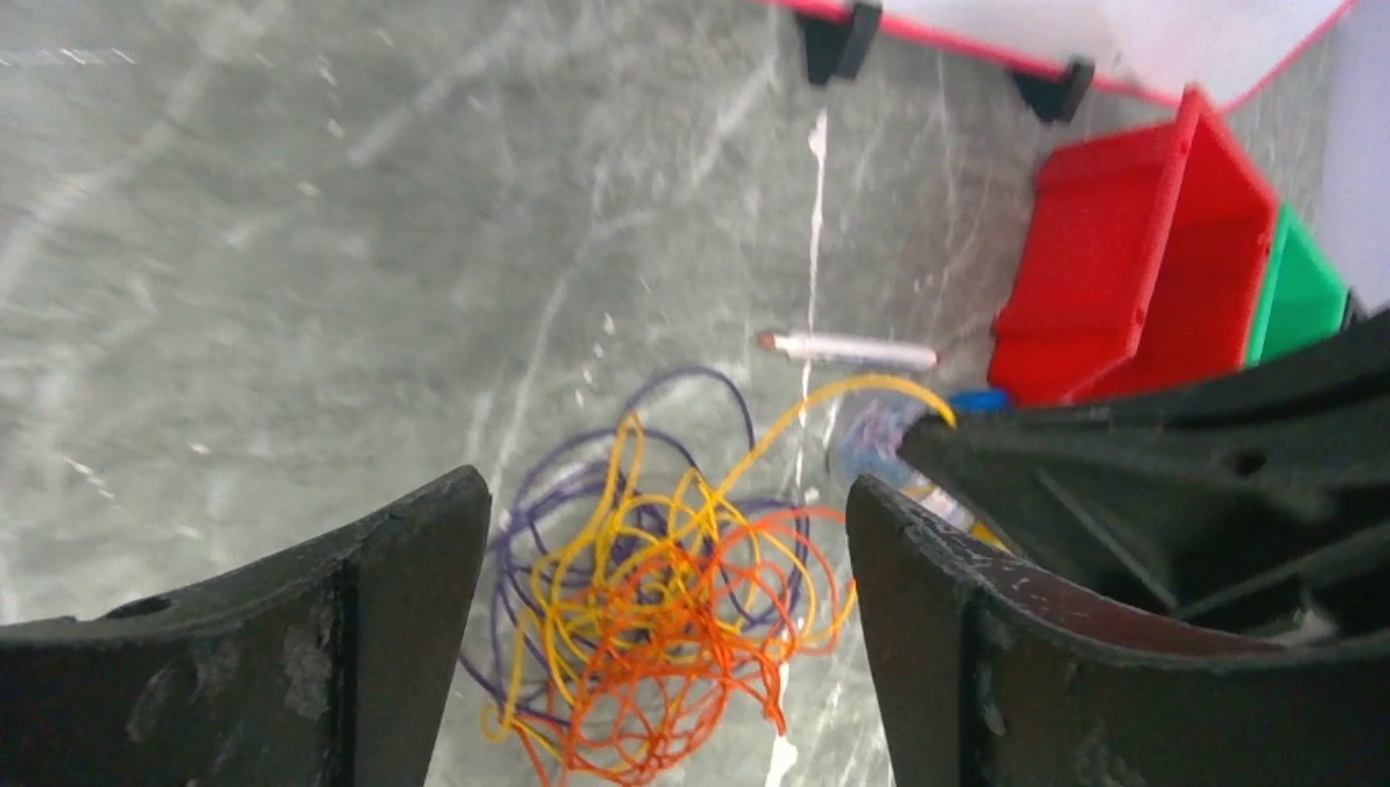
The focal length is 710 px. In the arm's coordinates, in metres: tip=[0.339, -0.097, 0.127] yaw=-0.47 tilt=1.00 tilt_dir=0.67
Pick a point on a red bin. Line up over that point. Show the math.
Red bin: at (1126, 315)
Going straight down, the gripper lands at: (493, 439)
Offset right in the picture: about 0.274 m
Offset up in the picture: about 0.053 m
Picture right, in the arm's axes = (cos(yaw), sin(yaw)) = (cos(-0.47), sin(-0.47)) = (0.892, -0.453)
Picture up, in the arm's axes = (-sin(yaw), cos(yaw)) = (0.453, 0.892)
Move = offset right * picture right + offset up * picture up = 0.274 * (0.892, -0.453) + 0.053 * (0.453, 0.892) = (0.268, -0.077) m
New position = tip + move = (0.339, -0.097) + (0.268, -0.077) = (0.607, -0.174) m
Length of the move = sqrt(0.268^2 + (-0.077)^2) = 0.279 m
Lined up to begin with (within 0.02 m)? 0.279 >= 0.02, so no
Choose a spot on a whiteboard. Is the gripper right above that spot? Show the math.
Whiteboard: at (1161, 45)
Going straight down, the gripper lands at: (493, 439)
Offset right in the picture: about 0.334 m
Offset up in the picture: about 0.201 m
Picture right, in the arm's axes = (cos(yaw), sin(yaw)) = (cos(-0.47), sin(-0.47)) = (0.892, -0.453)
Picture up, in the arm's axes = (-sin(yaw), cos(yaw)) = (0.453, 0.892)
Move = offset right * picture right + offset up * picture up = 0.334 * (0.892, -0.453) + 0.201 * (0.453, 0.892) = (0.389, 0.028) m
New position = tip + move = (0.339, -0.097) + (0.389, 0.028) = (0.728, -0.069) m
Length of the move = sqrt(0.389^2 + 0.028^2) = 0.390 m
Lined up (within 0.02 m)? 0.390 >= 0.02, so no
